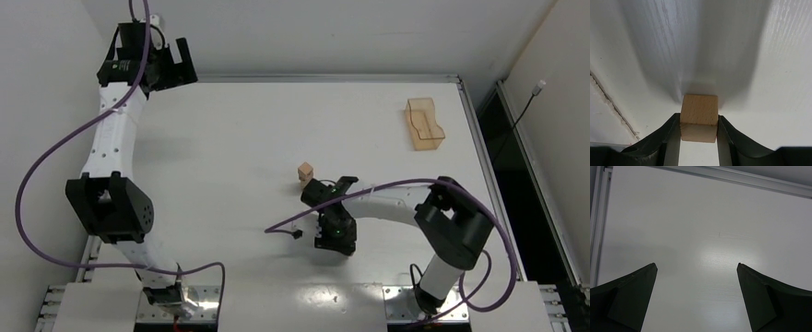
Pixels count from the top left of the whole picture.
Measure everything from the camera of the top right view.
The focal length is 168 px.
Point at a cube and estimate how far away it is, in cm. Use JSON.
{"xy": [699, 109], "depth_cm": 13.2}
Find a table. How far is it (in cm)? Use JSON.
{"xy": [783, 54], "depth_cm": 10.7}
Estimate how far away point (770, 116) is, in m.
0.156
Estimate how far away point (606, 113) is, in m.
0.173
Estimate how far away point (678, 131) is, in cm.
12.0
